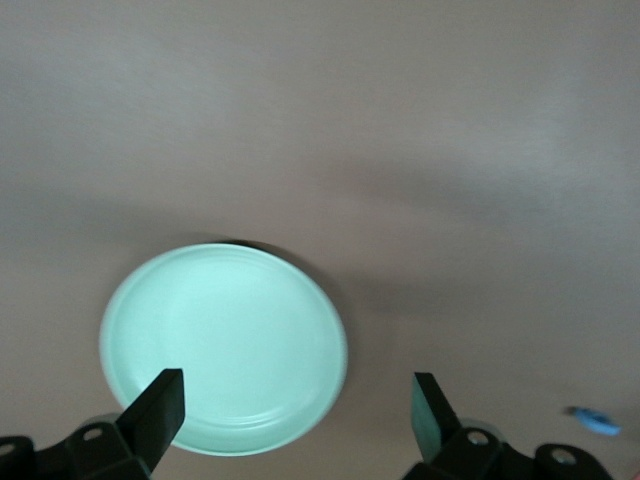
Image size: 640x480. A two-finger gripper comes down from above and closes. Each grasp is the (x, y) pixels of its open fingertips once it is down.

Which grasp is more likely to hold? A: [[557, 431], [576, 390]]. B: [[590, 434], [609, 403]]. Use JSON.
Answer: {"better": "B", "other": "misses"}

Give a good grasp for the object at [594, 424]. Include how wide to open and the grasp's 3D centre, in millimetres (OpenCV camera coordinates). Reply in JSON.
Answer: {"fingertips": [[586, 429], [598, 404]], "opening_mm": 30, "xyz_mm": [268, 172, 383]}

